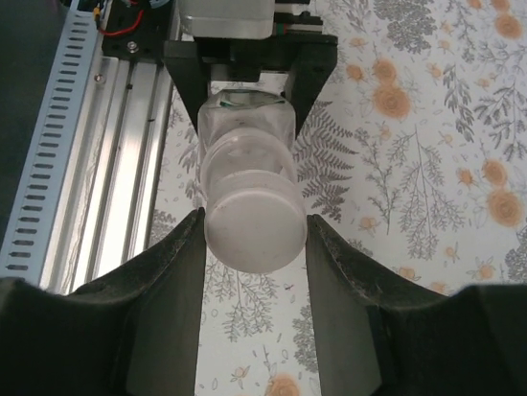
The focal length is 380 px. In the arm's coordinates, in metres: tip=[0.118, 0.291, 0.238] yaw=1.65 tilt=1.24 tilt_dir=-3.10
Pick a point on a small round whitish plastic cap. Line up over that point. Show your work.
Small round whitish plastic cap: at (255, 218)
Where the gripper would land: (258, 221)
Gap right in the picture ≈ -0.002 m
Gap up in the picture ≈ -0.002 m
Picture right, in the arm's axes = (cos(yaw), sin(yaw)) = (cos(1.65), sin(1.65)) = (-0.079, 0.997)
Picture up, in the arm's axes = (-sin(yaw), cos(yaw)) = (-0.997, -0.079)
Move = gap right × picture right + gap up × picture up = -0.002 × (-0.079, 0.997) + (-0.002) × (-0.997, -0.079) = (0.002, -0.002) m
Goal = tip + move = (0.118, 0.291) + (0.002, -0.002) = (0.120, 0.289) m
Distance to move = √(0.002² + (-0.002)²) = 0.003 m
Lined up before moving (within 0.02 m)? 0.003 < 0.02, so yes
